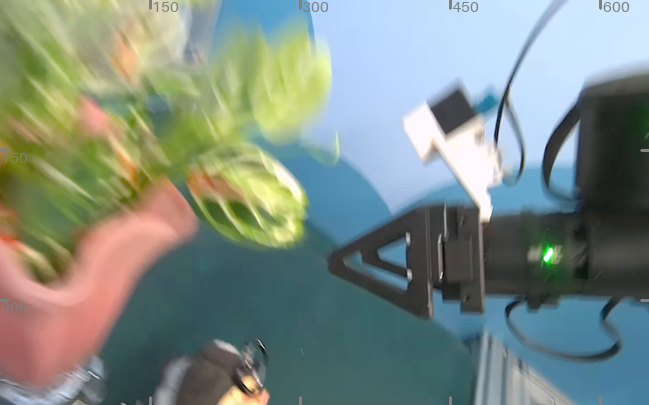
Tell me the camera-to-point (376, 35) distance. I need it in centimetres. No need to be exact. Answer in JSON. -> {"answer_cm": 50}
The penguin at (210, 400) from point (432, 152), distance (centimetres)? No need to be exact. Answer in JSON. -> {"answer_cm": 24}
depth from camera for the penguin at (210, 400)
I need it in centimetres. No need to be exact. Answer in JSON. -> {"answer_cm": 26}
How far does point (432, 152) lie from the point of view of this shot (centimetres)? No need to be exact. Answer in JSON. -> {"answer_cm": 27}
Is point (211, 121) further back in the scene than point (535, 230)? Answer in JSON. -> {"answer": false}
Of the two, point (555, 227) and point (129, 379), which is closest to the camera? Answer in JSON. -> {"answer": "point (555, 227)"}
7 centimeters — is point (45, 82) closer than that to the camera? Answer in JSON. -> {"answer": false}
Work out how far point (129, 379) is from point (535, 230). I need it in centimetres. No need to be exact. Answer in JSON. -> {"answer_cm": 34}
